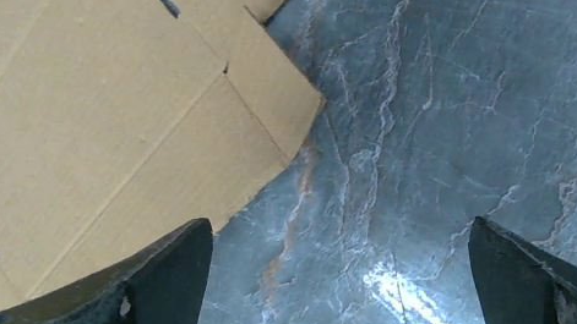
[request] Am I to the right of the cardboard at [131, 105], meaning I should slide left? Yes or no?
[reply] yes
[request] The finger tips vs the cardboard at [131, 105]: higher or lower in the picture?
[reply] lower
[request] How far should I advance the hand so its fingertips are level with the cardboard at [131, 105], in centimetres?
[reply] 8.1
